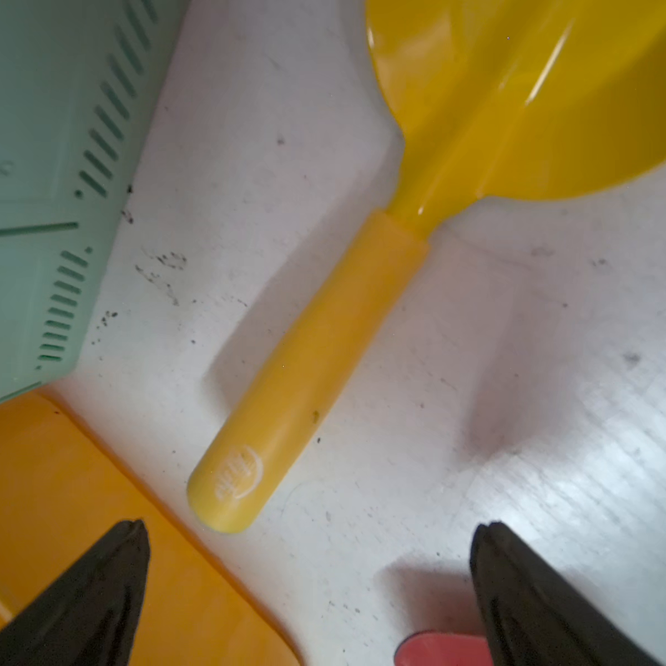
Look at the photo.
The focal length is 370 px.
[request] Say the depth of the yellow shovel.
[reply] 7.9cm
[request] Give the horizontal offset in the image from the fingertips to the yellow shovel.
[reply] right: 4.7cm
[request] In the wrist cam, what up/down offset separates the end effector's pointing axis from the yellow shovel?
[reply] up: 9.4cm
